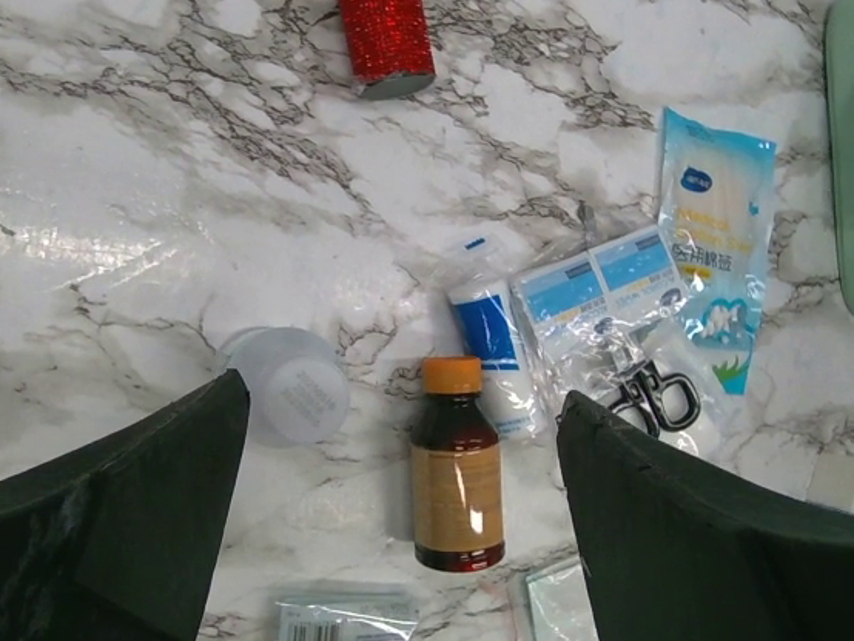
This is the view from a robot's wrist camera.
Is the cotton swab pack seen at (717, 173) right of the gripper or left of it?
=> right
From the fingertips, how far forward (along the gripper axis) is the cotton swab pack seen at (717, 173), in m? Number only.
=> 0.24
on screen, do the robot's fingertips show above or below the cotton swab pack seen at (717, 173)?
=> Below.
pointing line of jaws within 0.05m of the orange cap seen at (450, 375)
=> No.
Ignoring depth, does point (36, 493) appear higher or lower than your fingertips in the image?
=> Lower.
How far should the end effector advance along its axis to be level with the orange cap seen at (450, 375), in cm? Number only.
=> 9
